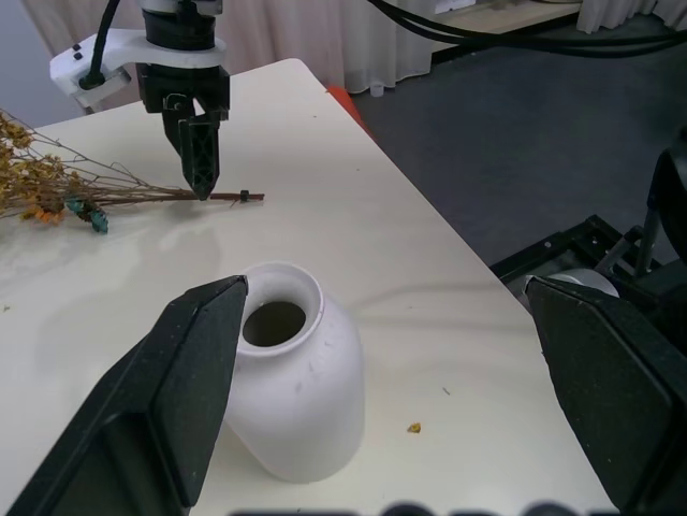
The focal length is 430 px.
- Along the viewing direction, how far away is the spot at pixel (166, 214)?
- 40.4cm
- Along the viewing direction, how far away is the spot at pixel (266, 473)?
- 25.2cm
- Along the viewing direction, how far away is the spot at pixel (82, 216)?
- 37.3cm
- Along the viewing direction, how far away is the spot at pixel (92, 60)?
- 26.9cm
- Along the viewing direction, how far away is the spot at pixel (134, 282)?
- 35.5cm
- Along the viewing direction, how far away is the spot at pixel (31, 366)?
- 30.9cm
